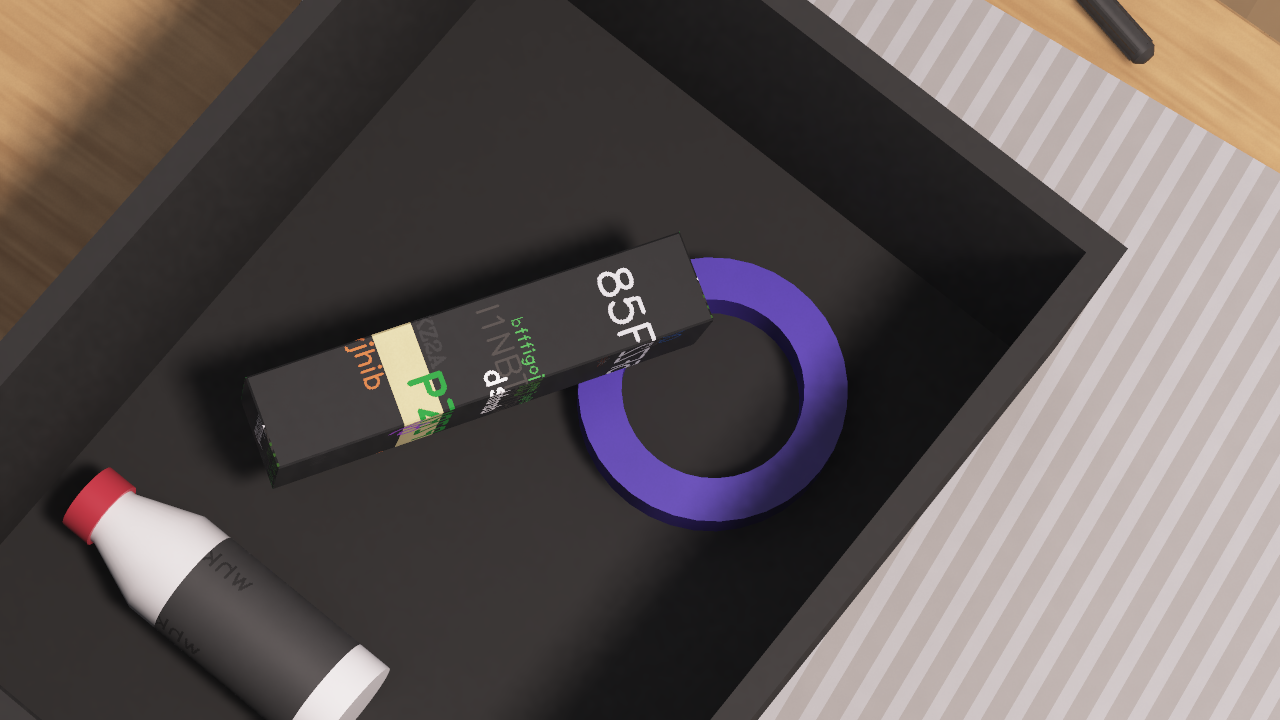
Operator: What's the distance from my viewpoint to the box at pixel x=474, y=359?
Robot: around 4.1 feet
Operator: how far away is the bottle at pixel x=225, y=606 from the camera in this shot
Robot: around 4.2 feet
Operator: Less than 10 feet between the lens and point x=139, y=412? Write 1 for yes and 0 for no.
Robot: 1
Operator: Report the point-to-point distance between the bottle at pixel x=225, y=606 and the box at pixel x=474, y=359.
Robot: around 0.5 feet
